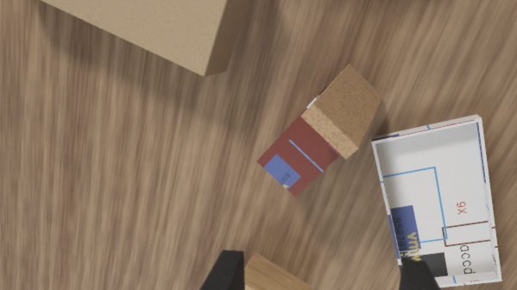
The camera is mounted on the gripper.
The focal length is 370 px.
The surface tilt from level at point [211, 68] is 89°.
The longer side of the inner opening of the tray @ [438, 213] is 0.148 metres.
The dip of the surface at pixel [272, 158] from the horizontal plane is 0°.
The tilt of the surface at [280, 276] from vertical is 0°.
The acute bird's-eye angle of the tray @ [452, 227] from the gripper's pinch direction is 73°.
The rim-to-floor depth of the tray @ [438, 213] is 0.012 metres.
